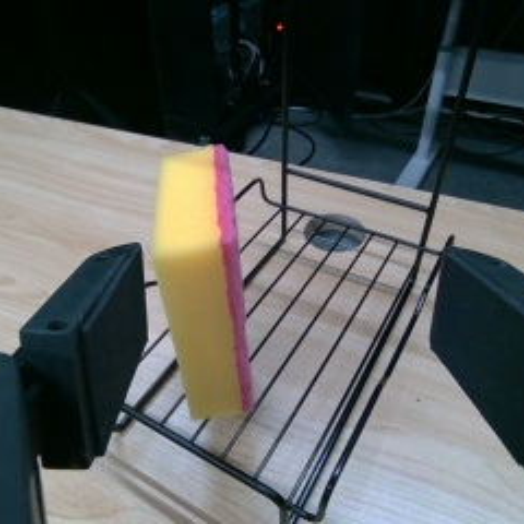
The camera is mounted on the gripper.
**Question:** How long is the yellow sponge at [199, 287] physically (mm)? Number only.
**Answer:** 124

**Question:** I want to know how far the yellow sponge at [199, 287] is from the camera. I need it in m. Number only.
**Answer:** 0.17

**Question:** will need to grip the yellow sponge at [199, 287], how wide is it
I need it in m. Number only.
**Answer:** 0.03

